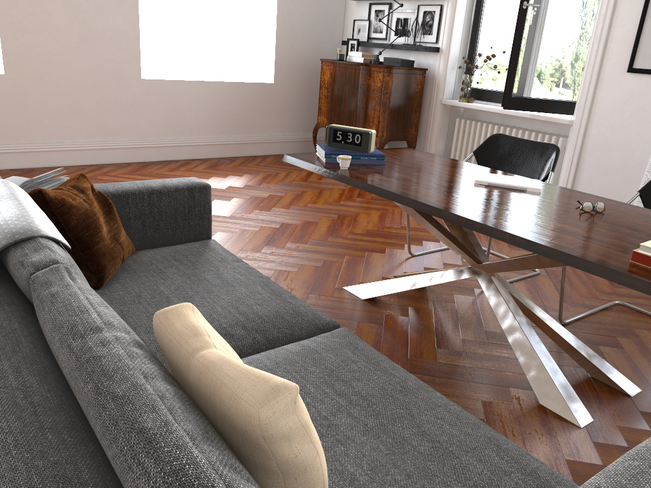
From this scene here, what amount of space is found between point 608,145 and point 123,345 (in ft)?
15.6

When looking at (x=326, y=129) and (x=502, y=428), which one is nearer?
(x=502, y=428)

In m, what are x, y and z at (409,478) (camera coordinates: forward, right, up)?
(1.36, 0.20, -0.54)

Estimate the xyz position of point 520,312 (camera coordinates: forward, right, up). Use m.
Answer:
(2.65, 0.91, -0.27)

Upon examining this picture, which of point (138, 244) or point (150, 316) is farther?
point (138, 244)

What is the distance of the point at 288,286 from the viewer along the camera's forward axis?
10.9 feet

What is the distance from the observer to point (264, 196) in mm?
5244

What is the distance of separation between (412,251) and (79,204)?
2.45 m

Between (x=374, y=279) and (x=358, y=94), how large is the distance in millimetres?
3248

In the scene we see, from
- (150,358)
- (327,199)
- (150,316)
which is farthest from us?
(327,199)

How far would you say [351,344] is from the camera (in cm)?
198

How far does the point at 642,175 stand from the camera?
4595 millimetres

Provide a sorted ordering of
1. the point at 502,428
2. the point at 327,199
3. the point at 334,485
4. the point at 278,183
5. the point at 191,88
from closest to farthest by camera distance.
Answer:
the point at 334,485 < the point at 502,428 < the point at 327,199 < the point at 278,183 < the point at 191,88

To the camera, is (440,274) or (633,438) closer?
(633,438)

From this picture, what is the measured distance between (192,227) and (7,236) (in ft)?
4.32

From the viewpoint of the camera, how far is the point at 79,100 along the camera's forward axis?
5646mm

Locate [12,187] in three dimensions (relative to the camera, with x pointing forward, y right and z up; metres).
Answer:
(2.01, -1.11, 0.24)

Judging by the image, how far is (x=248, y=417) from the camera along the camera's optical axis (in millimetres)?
912

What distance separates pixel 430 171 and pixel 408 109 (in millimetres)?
3322

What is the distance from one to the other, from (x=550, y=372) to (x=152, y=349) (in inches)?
64.9

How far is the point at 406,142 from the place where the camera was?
640cm

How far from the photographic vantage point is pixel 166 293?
2219 mm

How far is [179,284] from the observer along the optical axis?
2.30 m
